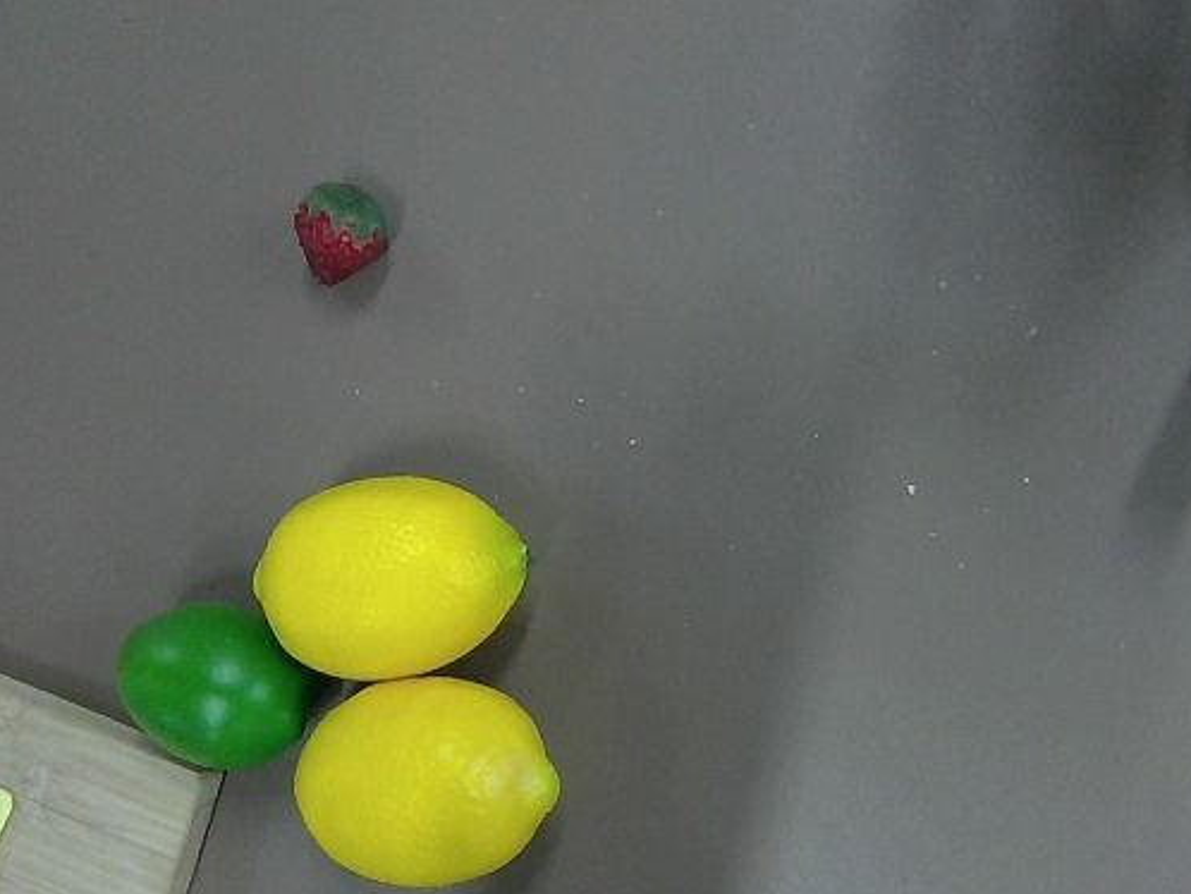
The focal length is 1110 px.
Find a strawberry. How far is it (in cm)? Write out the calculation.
Pixel: (340, 221)
Endpoints: (318, 184), (361, 269)
Apparent size = √((361 - 318)² + (269 - 184)²) = 95 px
True size ≈ 3.2 cm
Depth = focal length · true size / apparent size = 1110 · 3.2 / 95 = 37.4 cm
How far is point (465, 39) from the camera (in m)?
0.414
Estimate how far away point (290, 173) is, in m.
0.423
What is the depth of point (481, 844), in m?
0.339
